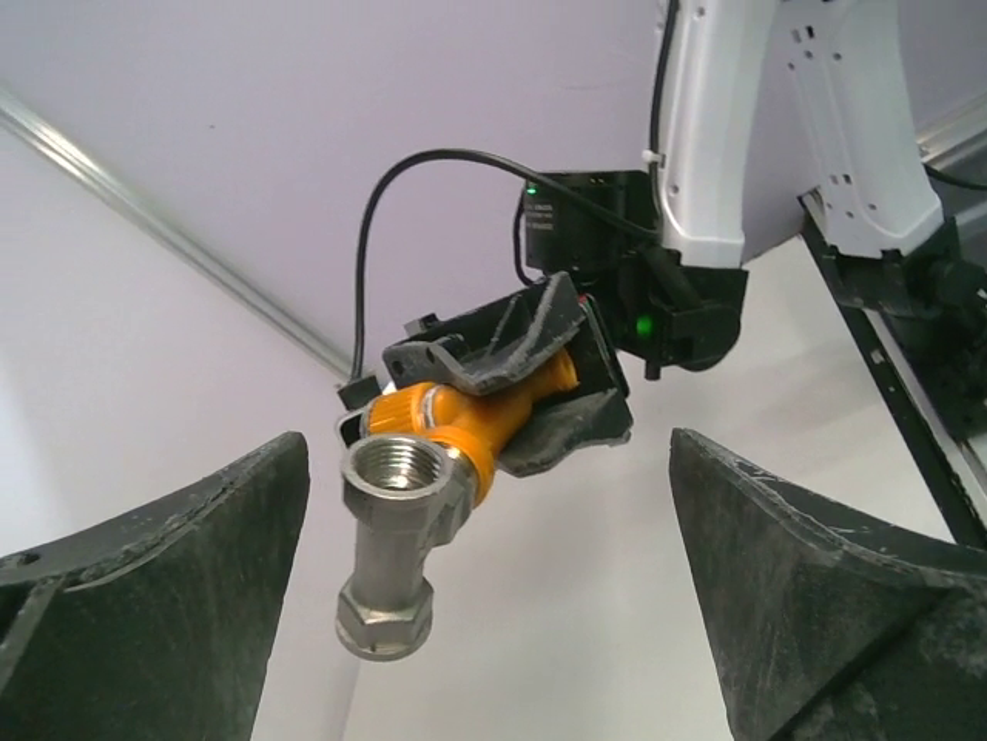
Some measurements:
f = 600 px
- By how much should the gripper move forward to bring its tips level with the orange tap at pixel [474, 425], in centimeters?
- ~3.5 centimeters
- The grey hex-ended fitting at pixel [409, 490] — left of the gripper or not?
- yep
